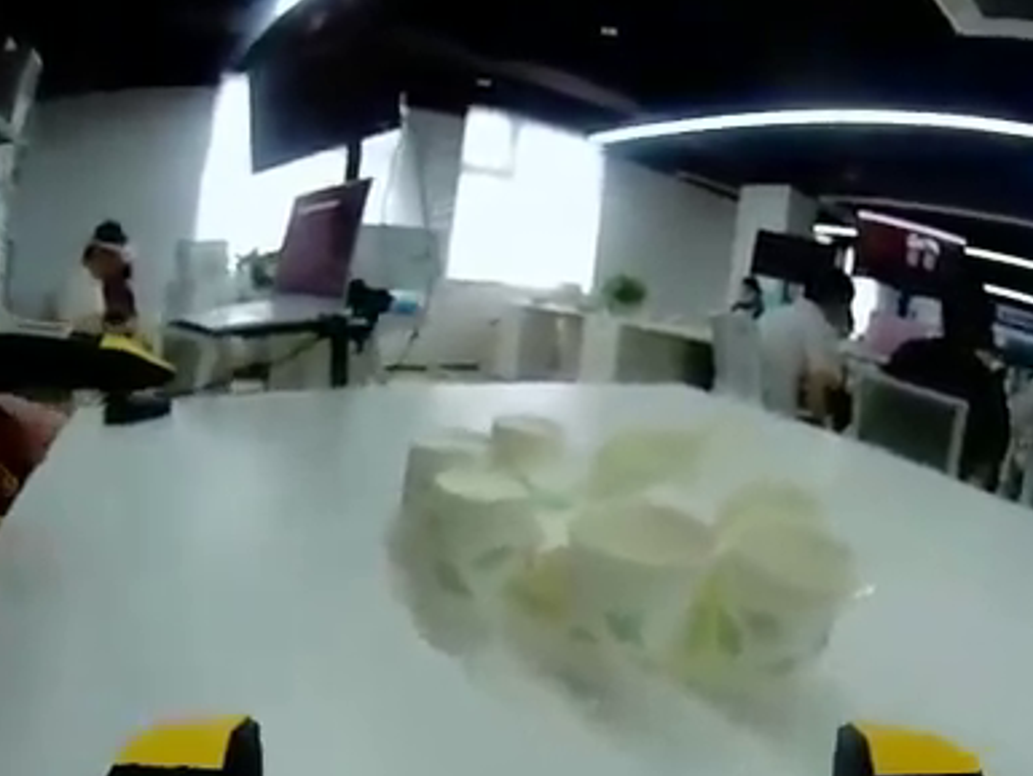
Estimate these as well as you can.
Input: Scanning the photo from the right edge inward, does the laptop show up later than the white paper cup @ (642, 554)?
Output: yes
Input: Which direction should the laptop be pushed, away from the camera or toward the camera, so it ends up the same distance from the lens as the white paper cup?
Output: toward the camera
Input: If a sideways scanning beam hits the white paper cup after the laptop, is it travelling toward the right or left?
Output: right
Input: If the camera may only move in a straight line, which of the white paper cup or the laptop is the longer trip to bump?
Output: the laptop
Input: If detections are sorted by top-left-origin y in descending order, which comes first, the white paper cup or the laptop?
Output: the white paper cup
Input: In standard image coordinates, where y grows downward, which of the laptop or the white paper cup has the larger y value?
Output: the white paper cup
